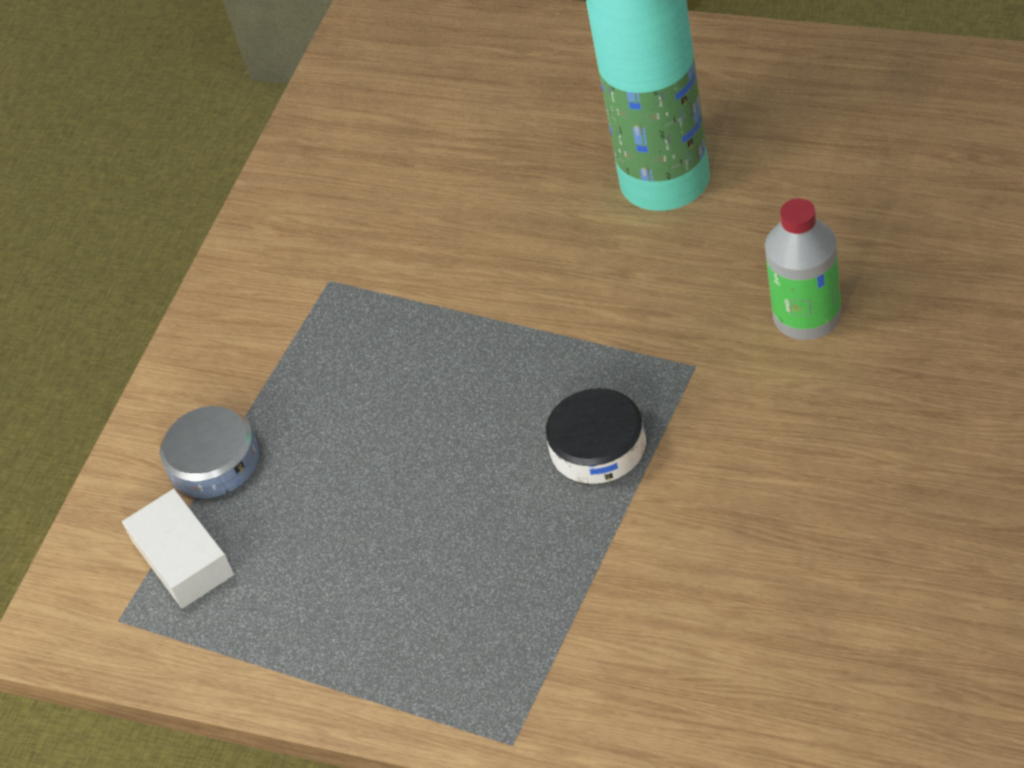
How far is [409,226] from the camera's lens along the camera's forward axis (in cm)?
211.1

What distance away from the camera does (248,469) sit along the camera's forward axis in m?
1.933

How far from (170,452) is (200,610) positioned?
0.156m

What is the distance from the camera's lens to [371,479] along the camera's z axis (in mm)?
1919

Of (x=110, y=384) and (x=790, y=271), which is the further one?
(x=110, y=384)

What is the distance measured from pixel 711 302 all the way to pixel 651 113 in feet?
0.595

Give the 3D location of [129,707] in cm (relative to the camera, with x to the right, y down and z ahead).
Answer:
(-32.1, 27.2, 181.4)

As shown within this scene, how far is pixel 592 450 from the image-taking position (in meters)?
1.854

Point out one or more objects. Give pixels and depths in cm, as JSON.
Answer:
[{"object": "box", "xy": [178, 548], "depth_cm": 186.4}]

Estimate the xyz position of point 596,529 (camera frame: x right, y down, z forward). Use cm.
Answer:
(7.2, 12.4, 184.4)

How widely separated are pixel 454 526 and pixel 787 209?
39.6cm

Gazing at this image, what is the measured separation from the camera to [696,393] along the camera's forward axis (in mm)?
1920

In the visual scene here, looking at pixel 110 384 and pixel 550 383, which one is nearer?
pixel 550 383

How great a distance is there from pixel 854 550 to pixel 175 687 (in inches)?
22.79

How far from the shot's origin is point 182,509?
189.0 cm

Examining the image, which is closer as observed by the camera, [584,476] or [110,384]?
[584,476]

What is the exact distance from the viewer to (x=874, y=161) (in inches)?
81.19

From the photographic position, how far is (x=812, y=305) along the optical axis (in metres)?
1.902
